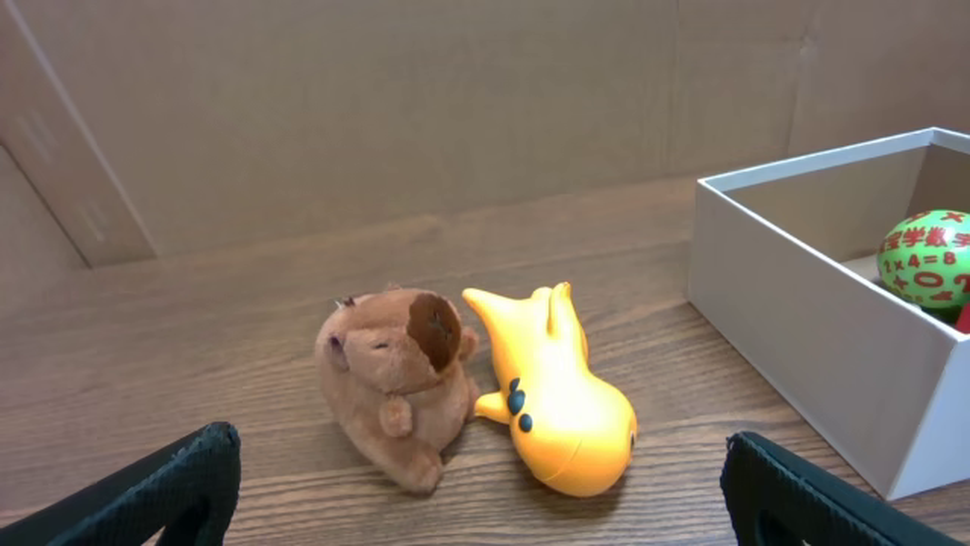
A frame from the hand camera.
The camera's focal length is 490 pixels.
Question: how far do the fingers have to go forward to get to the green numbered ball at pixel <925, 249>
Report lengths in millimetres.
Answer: 217 mm

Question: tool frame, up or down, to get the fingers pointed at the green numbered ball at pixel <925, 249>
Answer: Down

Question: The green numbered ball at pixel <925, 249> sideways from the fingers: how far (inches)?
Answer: Right by 11.0 in

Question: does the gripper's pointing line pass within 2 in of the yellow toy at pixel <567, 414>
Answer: No

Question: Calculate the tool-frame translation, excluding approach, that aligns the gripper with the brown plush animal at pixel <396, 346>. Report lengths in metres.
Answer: Left by 0.045 m; down by 0.068 m

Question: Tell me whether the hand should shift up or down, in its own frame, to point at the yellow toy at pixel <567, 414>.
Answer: Down

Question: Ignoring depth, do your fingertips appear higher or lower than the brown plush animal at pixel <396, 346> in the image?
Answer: Lower

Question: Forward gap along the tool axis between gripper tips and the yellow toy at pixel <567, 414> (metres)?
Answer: 0.112 m

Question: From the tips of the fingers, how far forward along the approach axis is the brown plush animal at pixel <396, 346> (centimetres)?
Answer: 13.4 cm

